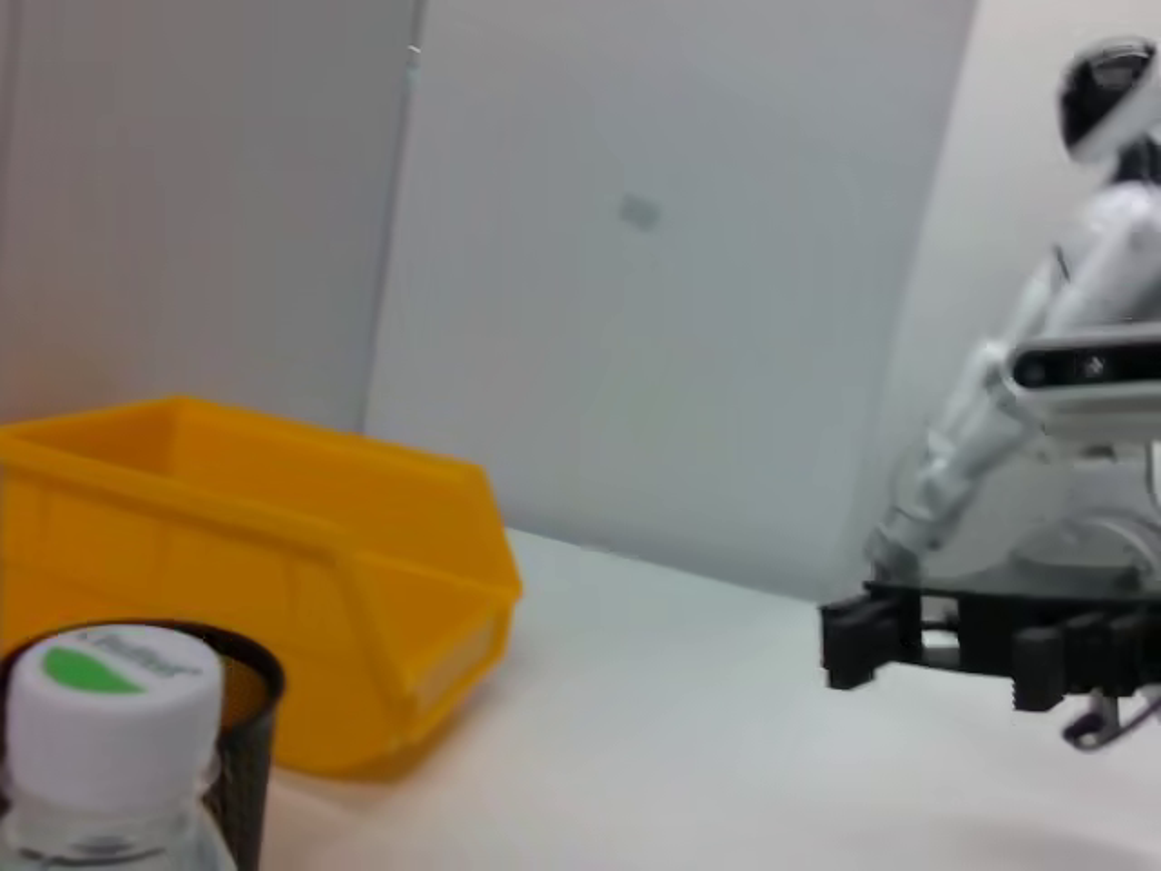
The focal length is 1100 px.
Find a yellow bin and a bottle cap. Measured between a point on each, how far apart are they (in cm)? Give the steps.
Yellow bin: at (274, 565), depth ≈ 45.1 cm
Bottle cap: at (109, 688), depth ≈ 17.3 cm
Offset across the image ≈ 5.0 cm
Depth offset = 45.1 - 17.3 = 27.8 cm
Straight-line distance = sqrt(offset across the image^2 + depth offset^2) = sqrt(5.0^2 + 27.8^2) = 28.2 cm
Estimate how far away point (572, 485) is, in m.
0.884
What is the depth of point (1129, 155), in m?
1.918
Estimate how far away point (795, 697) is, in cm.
63.8
